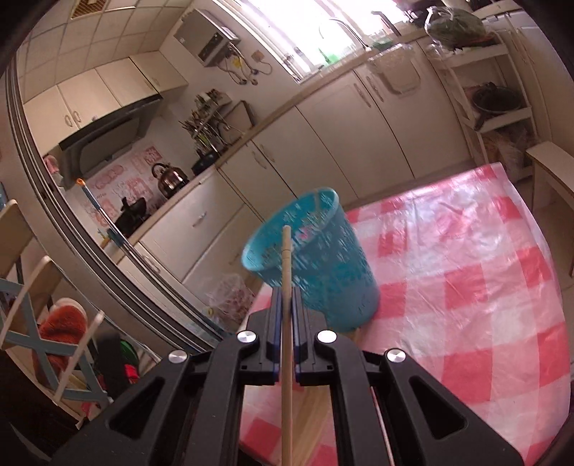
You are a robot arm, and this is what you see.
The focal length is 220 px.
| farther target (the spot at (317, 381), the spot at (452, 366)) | spot at (452, 366) |
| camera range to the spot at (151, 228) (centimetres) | 105.1 |
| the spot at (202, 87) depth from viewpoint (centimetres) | 156.9 |
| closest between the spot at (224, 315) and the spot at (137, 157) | spot at (224, 315) |
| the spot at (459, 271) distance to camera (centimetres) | 21.5 |
